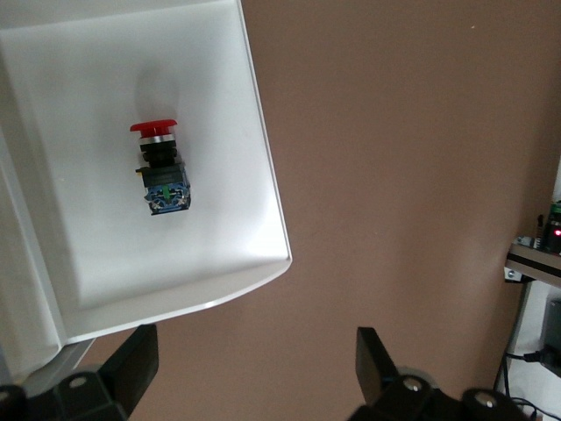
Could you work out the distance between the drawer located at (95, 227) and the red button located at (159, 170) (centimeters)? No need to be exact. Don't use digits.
eight centimetres
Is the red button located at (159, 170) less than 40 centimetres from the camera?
yes
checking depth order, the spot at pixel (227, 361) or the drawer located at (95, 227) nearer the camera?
the drawer located at (95, 227)
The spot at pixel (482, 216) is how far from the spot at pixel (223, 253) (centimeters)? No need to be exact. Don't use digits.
forty-two centimetres
